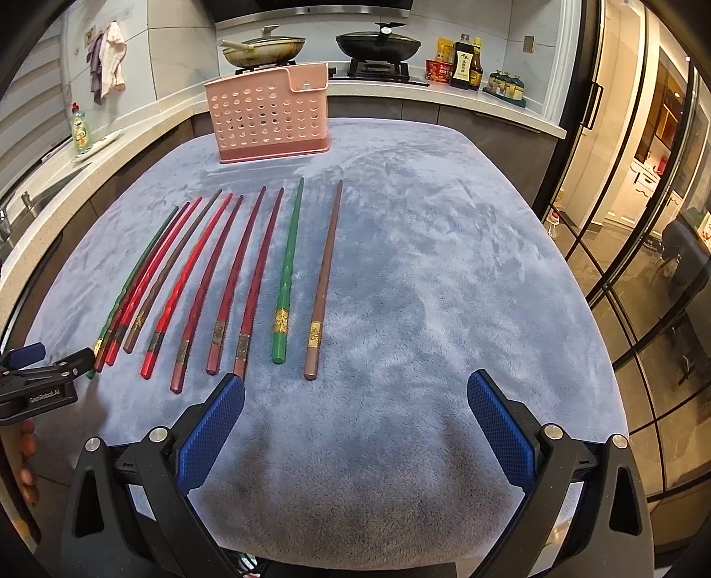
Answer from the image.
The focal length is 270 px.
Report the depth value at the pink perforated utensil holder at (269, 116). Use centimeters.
About 32 centimeters.
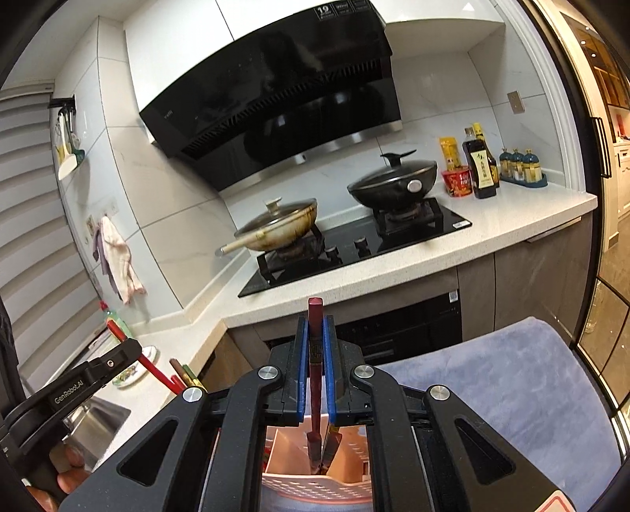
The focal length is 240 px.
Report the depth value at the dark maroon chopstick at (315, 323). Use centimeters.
About 11 centimeters.
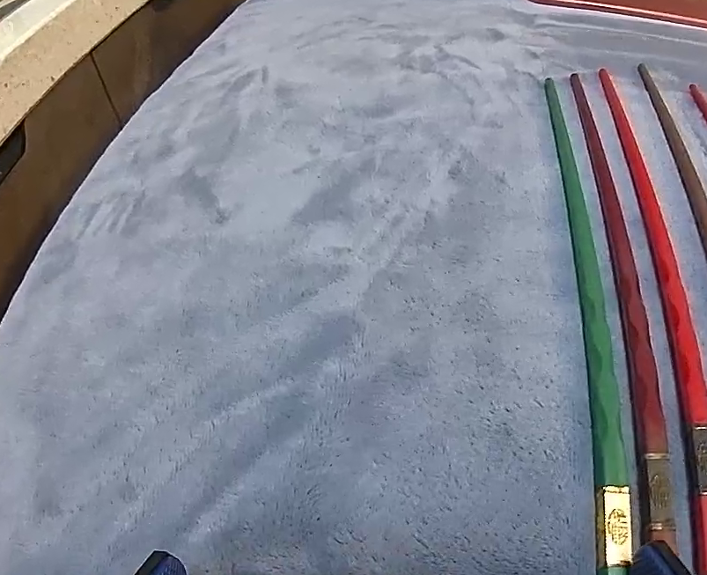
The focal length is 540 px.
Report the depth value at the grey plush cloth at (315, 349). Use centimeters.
About 15 centimeters.
